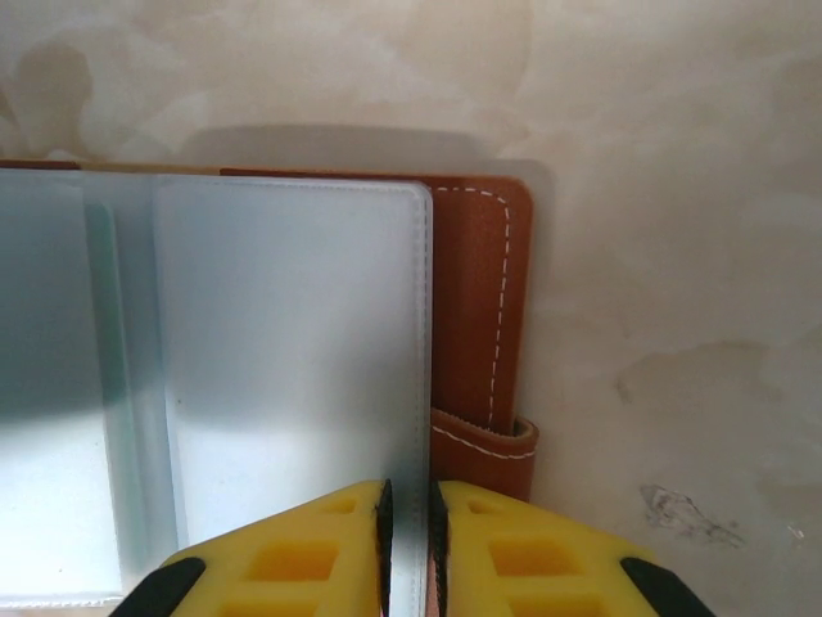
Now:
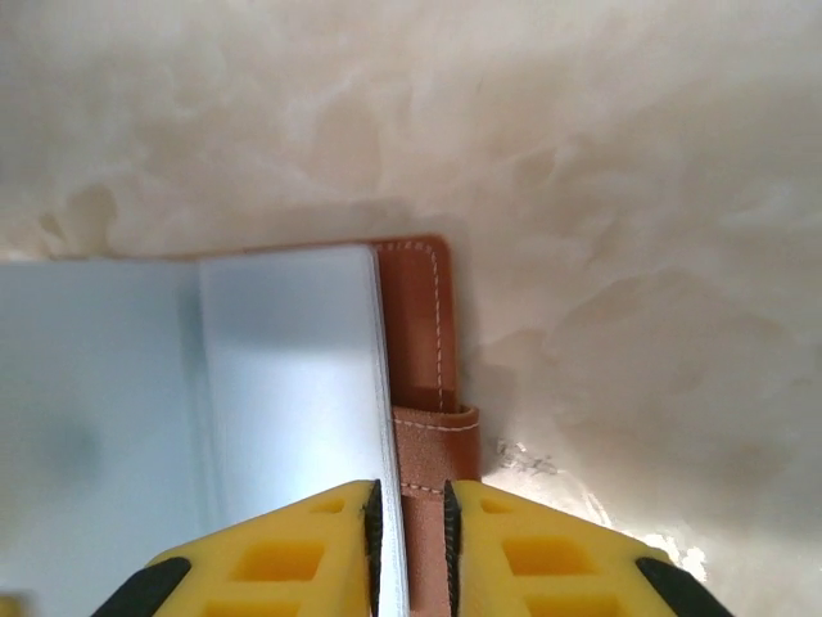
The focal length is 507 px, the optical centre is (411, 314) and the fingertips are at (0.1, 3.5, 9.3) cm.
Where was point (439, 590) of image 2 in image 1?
out of view
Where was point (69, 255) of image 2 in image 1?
[22, 148]
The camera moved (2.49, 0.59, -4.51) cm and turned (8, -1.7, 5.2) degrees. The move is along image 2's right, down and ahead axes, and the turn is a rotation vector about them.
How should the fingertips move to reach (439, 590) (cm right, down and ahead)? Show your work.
Match in image 1: out of view, so can't triangulate
Estimated depth ≈ 12.3 cm
Right of the camera = (x − centre x) × depth / focal length = (439 − 411) × 12.3 / 507 = 0.7 cm
Down from the camera = (y − centre y) × depth / focal length = (590 − 314) × 12.3 / 507 = 6.7 cm
Offset = (right, down, depth) − fingertips = (0.7, 6.7, 12.3) − (0.1, 3.5, 9.3) = (0.6, 3.2, 3.0) cm
Is that point where the fingertips would close? no
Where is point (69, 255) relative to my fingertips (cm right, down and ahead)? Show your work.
Match in image 1: (22, 148)
Lens distortion: small
Corrected for the turn = (22, 148) rotated by (-8, 1.7, -5.2) degrees = (47, 259)
Disparity in x = 47 − 69 = -22 px
Pixels from centre = 47 − 411 = -364 px
Depth = (focal length × move right − pixels from centre × move ahead) / disparity = (507 × 2.49 − (-364) × (-4.51)) / (-22) = (1262.43 − 1641.64) / (-22) = -379.21 / (-22) = 17.2 cm
Right of the camera = (x − centre x) × depth / focal length = (69 − 411) × 17.2 / 507 = -11.6 cm
Down from the camera = (y − centre y) × depth / focal length = (255 − 314) × 17.2 / 507 = -2.0 cm
Offset = (right, down, depth) − fingertips = (-11.6, -2.0, 17.2) − (0.1, 3.5, 9.3) = (-11.7, -5.5, 7.9) cm
Is that point where the fingertips would close? no
